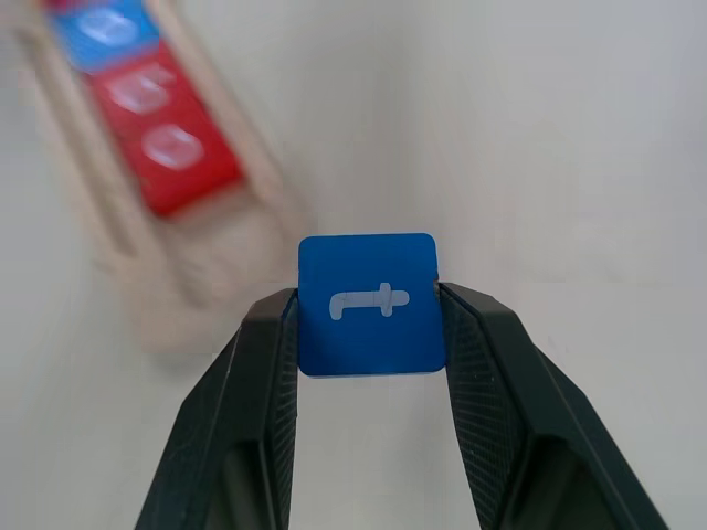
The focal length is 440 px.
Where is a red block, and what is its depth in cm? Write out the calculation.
Pixel: (180, 159)
Opposite edges: (138, 179), (223, 139)
Size in pixels = √((223 - 138)² + (179 - 139)²) = 94 px
Real size ≈ 3.2 cm
Distance = focal length × real size / size in pixels = 440 × 3.2 / 94 = 15.0 cm
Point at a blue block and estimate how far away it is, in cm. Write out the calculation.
Pixel: (369, 306)
Opposite edges: (368, 235), (372, 373)
Size in pixels = √((372 - 368)² + (373 - 235)²) = 138 px
Real size ≈ 3.2 cm
Distance = focal length × real size / size in pixels = 440 × 3.2 / 138 = 10.2 cm
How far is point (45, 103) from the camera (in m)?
0.165
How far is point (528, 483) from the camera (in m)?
0.061
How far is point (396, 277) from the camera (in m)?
0.099
